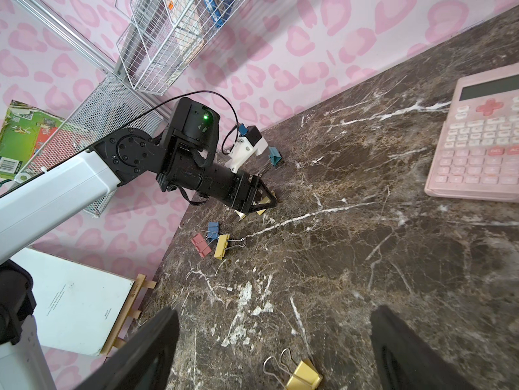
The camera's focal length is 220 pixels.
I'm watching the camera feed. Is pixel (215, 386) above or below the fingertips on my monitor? below
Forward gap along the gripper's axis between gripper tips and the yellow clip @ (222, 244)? about 32.7 centimeters
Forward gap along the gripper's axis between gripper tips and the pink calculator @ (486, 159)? about 15.5 centimeters
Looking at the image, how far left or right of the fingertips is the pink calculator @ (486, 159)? 21.9 centimeters right
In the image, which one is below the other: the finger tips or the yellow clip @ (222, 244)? the finger tips
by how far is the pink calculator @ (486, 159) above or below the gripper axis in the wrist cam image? 2.0 centimeters up
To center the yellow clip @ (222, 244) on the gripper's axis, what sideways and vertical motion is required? 11.1 centimeters left, then 22.0 centimeters down
